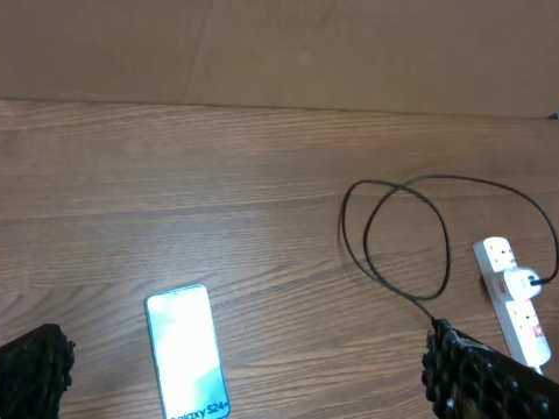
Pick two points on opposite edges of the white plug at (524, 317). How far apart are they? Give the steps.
Physical size ≈ 20.8 cm
Opposite edges: (497, 237), (541, 364)
Size in the image = √((541 - 497)² + (364 - 237)²) = 134 px
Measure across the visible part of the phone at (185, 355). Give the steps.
Physical size ≈ 7.5 cm
Opposite edges: (155, 362), (217, 349)
Size in the image = √((217 - 155)² + (362 - 349)²) = 63 px
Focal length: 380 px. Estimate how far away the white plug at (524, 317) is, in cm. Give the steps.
Depth = focal length × physical size / size in the image = 380 × 20.8 / 134 = 59.0 cm
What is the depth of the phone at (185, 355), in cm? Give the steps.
Depth = focal length × physical size / size in the image = 380 × 7.5 / 63 = 45.2 cm
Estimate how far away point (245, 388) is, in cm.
46.8
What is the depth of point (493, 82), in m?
0.66
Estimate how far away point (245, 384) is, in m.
0.47
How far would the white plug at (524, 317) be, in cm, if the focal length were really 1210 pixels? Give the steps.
Depth = focal length × physical size / size in the image = 1210 × 20.8 / 134 = 187.8 cm
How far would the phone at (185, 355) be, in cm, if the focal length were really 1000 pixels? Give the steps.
Depth = focal length × physical size / size in the image = 1000 × 7.5 / 63 = 119.0 cm
